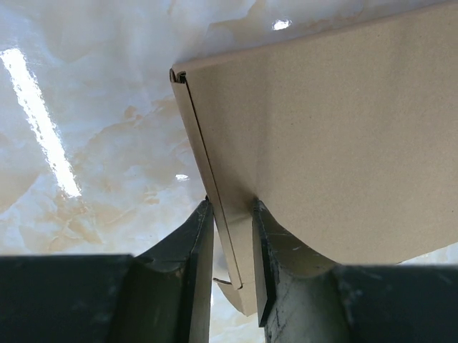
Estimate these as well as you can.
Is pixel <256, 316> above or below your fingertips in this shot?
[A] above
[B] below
B
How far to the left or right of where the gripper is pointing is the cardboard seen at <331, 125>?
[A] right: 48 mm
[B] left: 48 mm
A
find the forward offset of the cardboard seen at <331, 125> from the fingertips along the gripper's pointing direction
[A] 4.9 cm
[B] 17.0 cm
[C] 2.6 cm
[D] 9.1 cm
C
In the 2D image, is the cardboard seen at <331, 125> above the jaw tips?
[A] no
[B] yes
B
